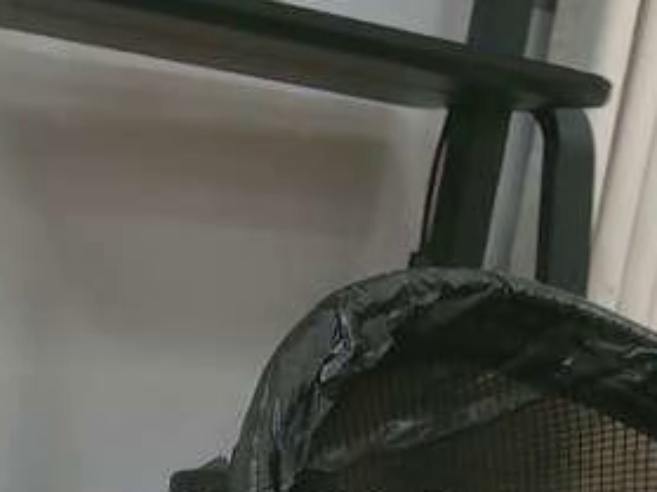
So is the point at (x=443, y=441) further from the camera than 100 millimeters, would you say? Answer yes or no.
yes
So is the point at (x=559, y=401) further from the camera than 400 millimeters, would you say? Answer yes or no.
no
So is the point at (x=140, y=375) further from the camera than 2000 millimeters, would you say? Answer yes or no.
no
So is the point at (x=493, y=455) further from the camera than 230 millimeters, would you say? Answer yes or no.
yes
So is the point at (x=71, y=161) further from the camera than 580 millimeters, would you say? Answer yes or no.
yes
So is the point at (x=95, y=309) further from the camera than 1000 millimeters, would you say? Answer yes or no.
no
